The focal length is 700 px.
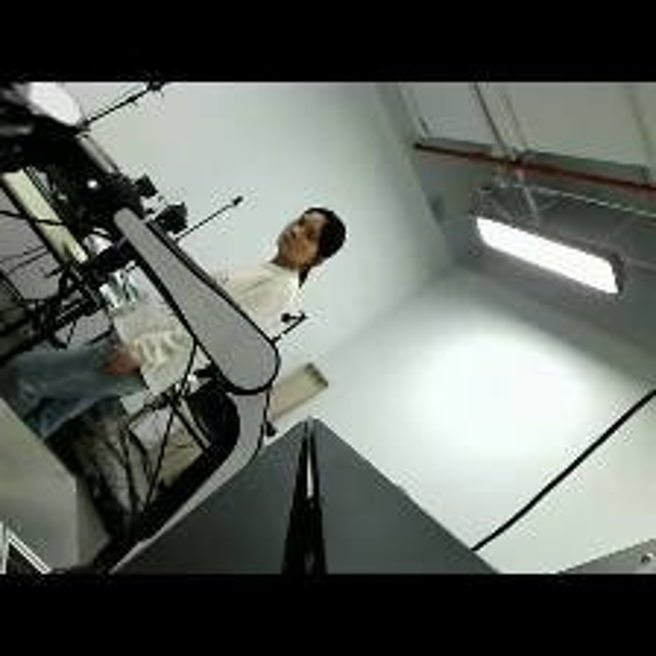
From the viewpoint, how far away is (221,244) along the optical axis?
4912 mm

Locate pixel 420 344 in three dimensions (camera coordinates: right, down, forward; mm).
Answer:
(825, 38, 5066)

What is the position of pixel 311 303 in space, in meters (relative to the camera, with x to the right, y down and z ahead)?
(0.047, -0.272, 5.347)

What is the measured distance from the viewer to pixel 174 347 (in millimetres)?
2214

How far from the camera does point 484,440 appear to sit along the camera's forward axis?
4.040 m

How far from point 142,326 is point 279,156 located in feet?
9.695

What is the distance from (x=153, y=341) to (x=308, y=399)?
2.888m

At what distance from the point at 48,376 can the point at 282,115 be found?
315.8 centimetres

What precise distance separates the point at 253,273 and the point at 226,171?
8.096ft

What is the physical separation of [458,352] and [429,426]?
2.332 feet

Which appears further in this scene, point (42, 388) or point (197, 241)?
point (197, 241)

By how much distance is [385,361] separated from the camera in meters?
5.059

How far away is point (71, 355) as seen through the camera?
222.8 centimetres

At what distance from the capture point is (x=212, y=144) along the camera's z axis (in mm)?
4679

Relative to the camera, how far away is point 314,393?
503.0cm

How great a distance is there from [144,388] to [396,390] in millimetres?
2716

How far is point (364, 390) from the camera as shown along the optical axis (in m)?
4.876

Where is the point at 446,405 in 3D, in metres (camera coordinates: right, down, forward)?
(0.885, 0.419, 4.415)

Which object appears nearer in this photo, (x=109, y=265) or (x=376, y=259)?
(x=109, y=265)

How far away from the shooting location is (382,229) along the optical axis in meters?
5.412

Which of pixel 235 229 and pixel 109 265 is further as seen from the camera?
pixel 235 229
